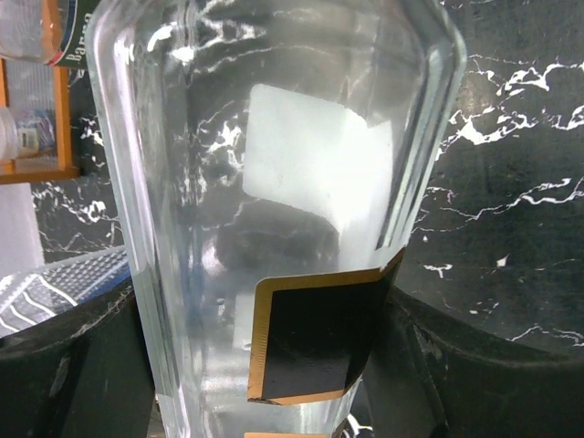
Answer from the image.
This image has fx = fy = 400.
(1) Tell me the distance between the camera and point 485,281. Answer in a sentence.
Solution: I'd say 232 mm.
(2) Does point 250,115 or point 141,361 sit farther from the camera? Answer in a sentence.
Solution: I'd go with point 141,361.
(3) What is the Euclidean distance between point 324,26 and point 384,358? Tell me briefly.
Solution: Close to 87 mm.
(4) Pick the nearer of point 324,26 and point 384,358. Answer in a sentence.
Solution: It's point 324,26.
